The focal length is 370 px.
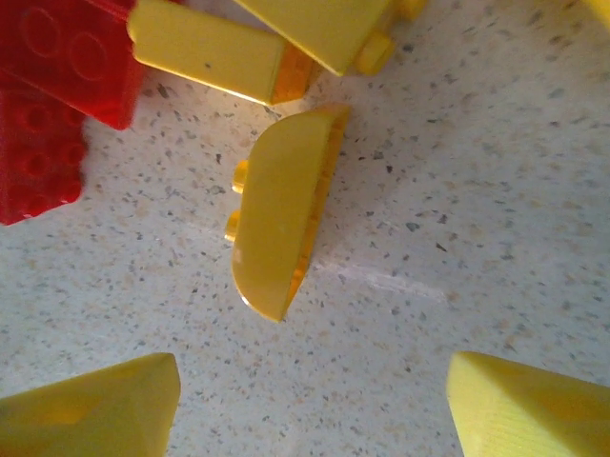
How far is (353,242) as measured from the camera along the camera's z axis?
133mm

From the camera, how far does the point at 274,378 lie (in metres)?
0.168

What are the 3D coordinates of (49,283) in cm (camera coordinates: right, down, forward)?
(-12.6, 2.5, 18.1)

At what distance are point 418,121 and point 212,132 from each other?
0.227 feet

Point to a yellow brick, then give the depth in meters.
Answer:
(281, 224), 0.101 meters

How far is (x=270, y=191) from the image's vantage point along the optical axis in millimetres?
98

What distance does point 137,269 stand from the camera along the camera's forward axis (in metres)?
0.164

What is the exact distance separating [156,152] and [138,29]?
0.176 ft

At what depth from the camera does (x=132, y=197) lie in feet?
0.490

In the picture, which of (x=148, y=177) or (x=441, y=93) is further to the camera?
(x=148, y=177)

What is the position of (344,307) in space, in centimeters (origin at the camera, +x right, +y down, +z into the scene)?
(1.5, 2.9, 14.4)

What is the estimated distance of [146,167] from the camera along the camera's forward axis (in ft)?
0.467

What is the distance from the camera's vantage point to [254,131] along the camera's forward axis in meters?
0.126

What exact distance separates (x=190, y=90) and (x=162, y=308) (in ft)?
0.317

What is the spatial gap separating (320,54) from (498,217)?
0.076 meters

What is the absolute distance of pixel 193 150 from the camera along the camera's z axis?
0.135 m

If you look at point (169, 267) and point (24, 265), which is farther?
point (24, 265)

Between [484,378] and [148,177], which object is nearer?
[484,378]
